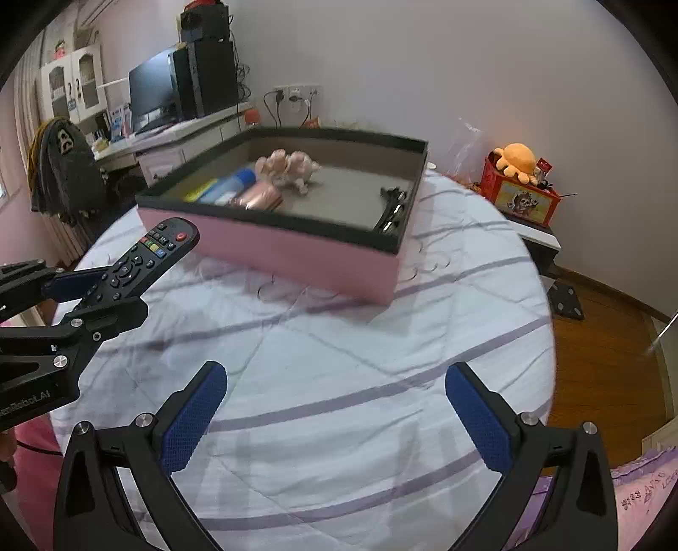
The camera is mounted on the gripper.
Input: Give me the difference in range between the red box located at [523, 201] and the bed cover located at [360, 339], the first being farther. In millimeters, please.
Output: 637
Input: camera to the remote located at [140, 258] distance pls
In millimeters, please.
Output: 125
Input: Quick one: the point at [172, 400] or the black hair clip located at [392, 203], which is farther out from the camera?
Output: black hair clip located at [392, 203]
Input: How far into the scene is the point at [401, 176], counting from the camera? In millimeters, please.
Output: 320
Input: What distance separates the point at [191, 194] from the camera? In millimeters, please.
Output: 287
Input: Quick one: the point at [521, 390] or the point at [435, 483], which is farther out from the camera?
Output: point at [521, 390]
